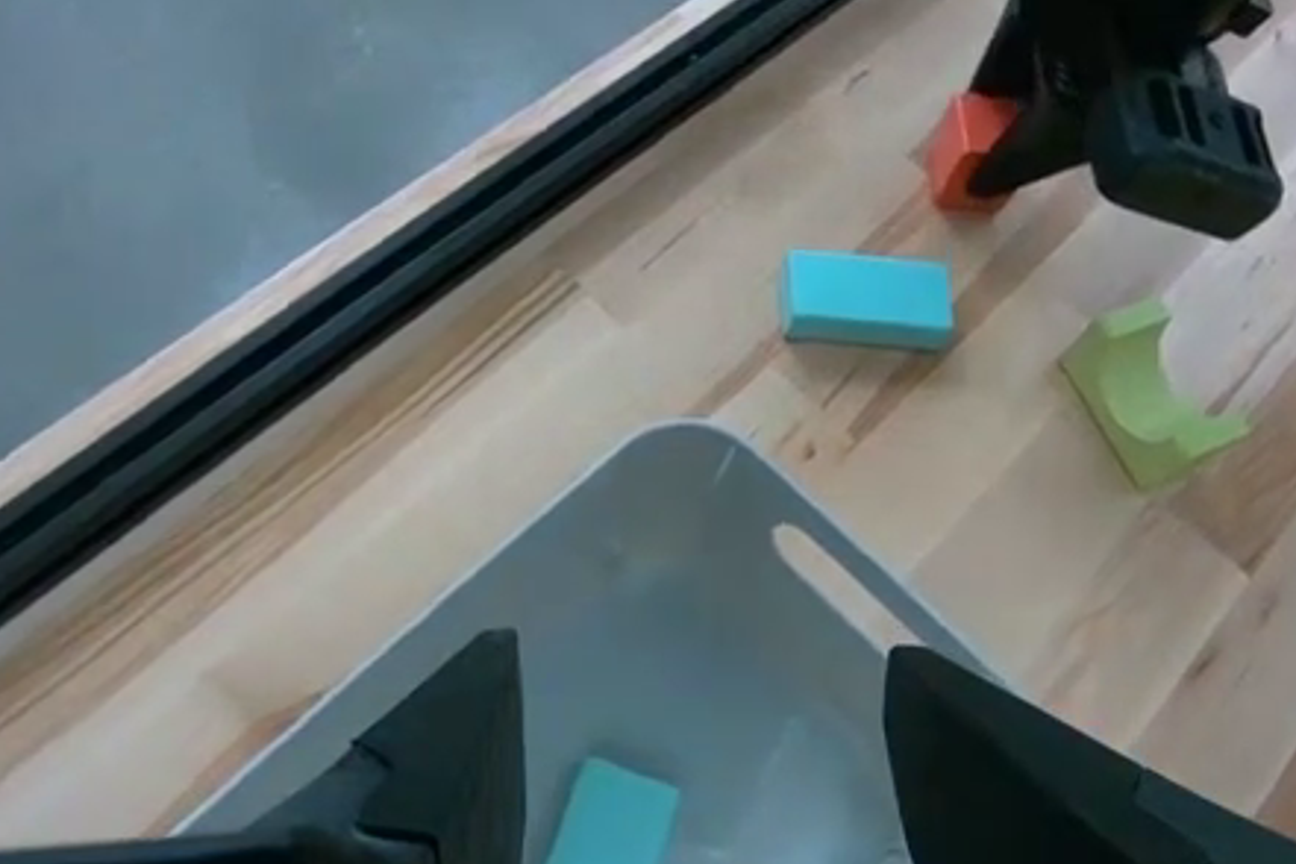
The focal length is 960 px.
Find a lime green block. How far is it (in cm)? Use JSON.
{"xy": [1165, 433], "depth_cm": 33.6}
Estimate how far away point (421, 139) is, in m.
1.408
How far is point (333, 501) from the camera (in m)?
0.304
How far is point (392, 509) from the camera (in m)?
0.306
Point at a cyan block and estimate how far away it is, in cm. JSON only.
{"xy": [871, 301], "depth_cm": 34.3}
